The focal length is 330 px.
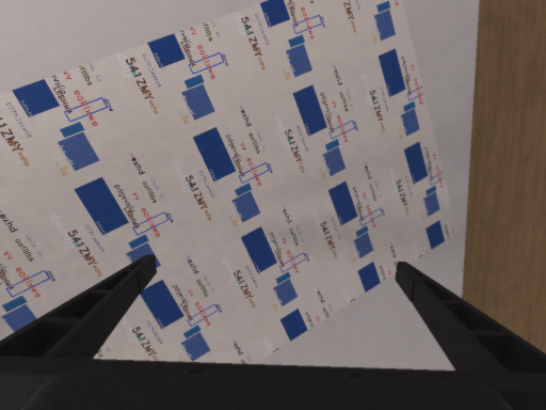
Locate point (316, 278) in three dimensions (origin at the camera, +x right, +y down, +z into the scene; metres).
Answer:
(0.031, 0.052, 0.235)

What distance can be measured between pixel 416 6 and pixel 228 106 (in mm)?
151

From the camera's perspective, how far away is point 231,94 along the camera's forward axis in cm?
19.2

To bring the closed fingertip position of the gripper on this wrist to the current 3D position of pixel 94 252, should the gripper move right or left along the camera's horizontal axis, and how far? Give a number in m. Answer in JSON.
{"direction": "left", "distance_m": 0.100}

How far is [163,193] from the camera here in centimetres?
18.9

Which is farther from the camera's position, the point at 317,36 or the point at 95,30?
the point at 317,36

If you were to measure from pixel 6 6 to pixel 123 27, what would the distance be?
0.05m

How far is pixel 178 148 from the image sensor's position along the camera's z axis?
187mm

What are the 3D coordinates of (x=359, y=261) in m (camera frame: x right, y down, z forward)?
(0.065, 0.042, 0.246)

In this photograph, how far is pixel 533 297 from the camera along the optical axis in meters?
1.34

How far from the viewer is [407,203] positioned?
0.827 feet

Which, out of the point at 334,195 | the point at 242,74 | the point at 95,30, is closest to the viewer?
the point at 95,30

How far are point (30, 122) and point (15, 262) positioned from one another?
7.2 centimetres

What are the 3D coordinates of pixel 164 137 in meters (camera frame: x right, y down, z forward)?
(-0.061, -0.038, 0.184)

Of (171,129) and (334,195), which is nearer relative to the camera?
(171,129)

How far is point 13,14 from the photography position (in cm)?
15.2

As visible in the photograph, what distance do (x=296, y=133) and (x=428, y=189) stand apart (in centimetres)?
12.0

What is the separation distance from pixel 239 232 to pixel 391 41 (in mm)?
165

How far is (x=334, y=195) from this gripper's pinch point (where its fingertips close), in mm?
98

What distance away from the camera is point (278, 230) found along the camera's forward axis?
218 mm

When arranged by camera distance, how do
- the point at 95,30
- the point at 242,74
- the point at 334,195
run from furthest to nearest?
the point at 334,195
the point at 242,74
the point at 95,30

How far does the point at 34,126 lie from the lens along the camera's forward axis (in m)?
0.16

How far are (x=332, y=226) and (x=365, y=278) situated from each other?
0.172 ft

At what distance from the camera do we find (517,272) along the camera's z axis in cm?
128.2

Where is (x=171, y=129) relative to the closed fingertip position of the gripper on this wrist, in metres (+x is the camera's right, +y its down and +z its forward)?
(-0.058, -0.070, 0.038)
